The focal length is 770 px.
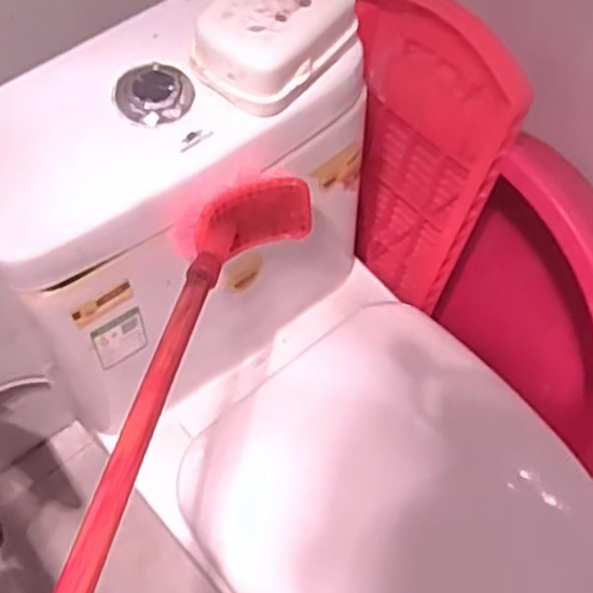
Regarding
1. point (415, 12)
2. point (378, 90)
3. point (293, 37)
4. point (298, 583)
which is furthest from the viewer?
point (378, 90)

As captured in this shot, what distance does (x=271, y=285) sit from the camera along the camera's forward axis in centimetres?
81.9

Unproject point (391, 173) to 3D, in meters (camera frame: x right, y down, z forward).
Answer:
(0.109, -0.142, 0.894)

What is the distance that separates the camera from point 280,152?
0.60m

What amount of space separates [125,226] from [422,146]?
1.334ft

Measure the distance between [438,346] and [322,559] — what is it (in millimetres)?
240

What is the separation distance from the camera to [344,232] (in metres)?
0.82

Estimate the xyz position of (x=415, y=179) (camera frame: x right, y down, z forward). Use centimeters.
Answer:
(13.4, -13.2, 88.0)

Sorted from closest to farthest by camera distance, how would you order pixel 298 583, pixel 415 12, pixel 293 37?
pixel 293 37, pixel 298 583, pixel 415 12

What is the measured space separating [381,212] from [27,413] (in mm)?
561

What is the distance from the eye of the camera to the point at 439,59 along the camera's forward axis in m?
0.78

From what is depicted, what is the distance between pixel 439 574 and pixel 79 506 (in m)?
0.65

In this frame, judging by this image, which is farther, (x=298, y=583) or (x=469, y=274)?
(x=469, y=274)

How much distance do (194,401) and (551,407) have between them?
54.6cm

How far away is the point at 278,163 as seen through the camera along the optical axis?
60.2cm

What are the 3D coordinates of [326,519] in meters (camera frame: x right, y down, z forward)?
(0.026, 0.196, 0.676)

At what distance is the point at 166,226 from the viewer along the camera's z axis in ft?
1.86

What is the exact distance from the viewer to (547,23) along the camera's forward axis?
32.45 inches

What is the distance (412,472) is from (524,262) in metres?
0.46

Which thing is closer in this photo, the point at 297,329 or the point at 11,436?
the point at 297,329

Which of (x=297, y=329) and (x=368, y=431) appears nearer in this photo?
(x=368, y=431)

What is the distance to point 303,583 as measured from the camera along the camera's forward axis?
0.66 metres

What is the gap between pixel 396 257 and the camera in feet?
3.10
